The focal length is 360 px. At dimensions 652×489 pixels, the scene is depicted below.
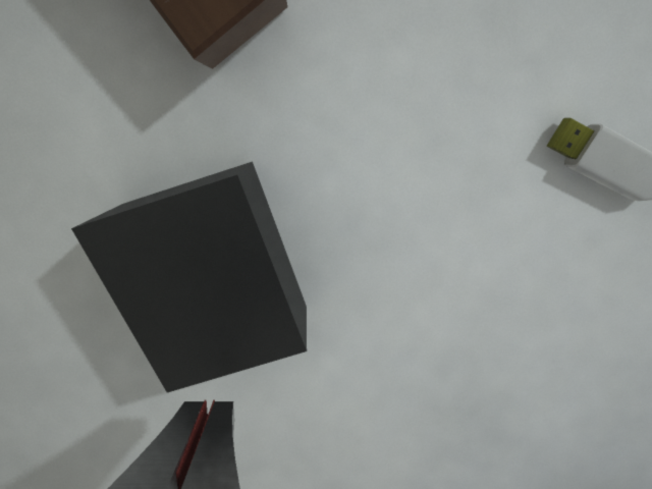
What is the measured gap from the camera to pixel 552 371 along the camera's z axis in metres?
0.189

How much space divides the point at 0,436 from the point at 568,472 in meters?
0.311

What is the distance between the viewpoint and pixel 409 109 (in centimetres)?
14.1

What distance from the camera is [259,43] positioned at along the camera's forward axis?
0.131m

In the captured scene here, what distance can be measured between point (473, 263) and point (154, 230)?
0.132 metres

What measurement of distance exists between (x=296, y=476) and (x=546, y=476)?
147 millimetres

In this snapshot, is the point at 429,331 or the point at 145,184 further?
the point at 429,331

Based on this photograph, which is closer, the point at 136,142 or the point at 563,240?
the point at 136,142

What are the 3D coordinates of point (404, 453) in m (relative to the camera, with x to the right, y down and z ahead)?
(0.044, 0.117, 0.202)

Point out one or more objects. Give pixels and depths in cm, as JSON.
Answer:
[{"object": "USB stick", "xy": [605, 158], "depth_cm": 14.3}, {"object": "block", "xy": [201, 277], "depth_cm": 12.3}]

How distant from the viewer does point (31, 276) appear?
15.5 centimetres

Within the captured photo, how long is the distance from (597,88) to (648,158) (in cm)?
3.5

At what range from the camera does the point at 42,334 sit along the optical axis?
165mm

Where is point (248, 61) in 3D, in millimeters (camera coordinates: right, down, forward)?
(-28, -67, 133)

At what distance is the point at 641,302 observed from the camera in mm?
177

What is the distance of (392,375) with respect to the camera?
0.184 metres

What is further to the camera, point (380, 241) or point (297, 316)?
point (380, 241)

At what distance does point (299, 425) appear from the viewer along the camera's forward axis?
0.627ft
